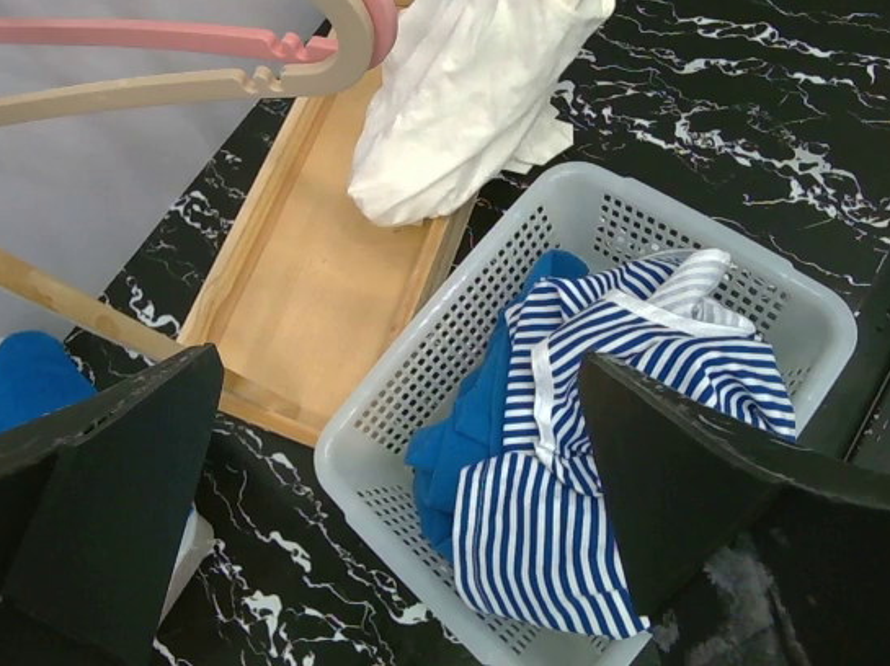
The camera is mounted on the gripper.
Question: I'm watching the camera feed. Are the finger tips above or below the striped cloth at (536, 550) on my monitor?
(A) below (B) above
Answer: B

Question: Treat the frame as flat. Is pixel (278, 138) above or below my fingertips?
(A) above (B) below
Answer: A

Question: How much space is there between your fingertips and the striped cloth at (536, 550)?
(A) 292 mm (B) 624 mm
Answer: A

